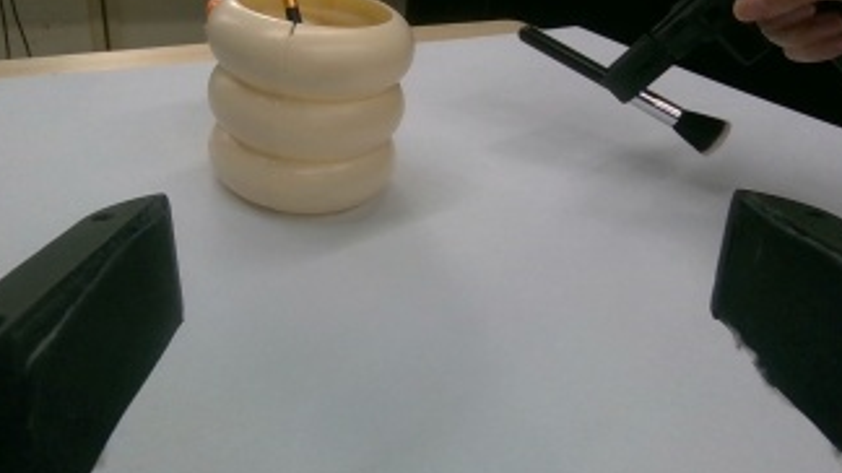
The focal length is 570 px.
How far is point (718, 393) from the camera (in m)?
0.230
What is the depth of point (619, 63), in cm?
35.9
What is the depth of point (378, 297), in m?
0.250
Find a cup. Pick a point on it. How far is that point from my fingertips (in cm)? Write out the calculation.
Where the fingertips would meet: at (438, 214), depth: about 11.4 cm
Cup: at (307, 100), depth: about 25.9 cm
Forward = object depth - fingertip depth = 25.9 - 11.4 = 14.5 cm
Right of the fingertips: about -4.7 cm
Down from the fingertips: about -4.3 cm
Distance = sqrt(forward^2 + right^2 + down^2) = sqrt(14.5^2 + (-4.7)^2 + (-4.3)^2) = 15.8 cm
